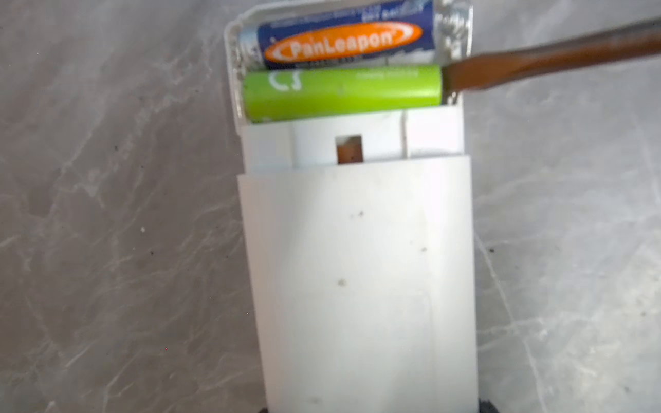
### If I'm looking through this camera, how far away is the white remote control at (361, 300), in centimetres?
7.6 cm

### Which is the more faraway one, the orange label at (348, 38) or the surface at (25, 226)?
The surface at (25, 226)

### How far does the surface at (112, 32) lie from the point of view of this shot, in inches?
4.8 in

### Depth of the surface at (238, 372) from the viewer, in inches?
4.9 in

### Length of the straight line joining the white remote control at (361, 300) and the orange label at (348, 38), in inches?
2.1 in

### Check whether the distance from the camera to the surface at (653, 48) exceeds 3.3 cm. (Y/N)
Y

